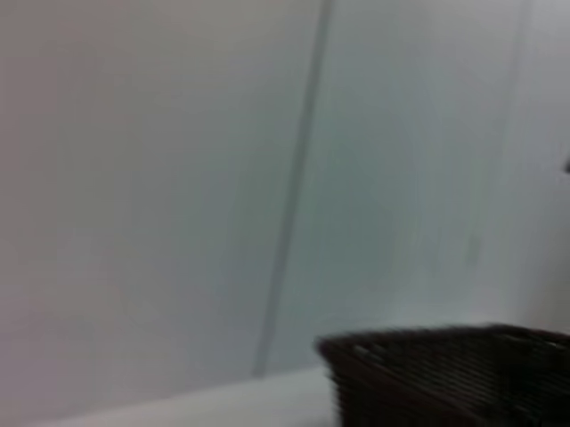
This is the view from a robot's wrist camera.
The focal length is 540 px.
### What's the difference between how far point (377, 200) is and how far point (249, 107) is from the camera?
approx. 13.8 centimetres

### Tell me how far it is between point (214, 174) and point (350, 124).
approx. 17.3 centimetres

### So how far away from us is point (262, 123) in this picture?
approx. 49.1 centimetres

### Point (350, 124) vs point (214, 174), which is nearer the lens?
point (214, 174)

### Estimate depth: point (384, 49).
approx. 58.4 centimetres

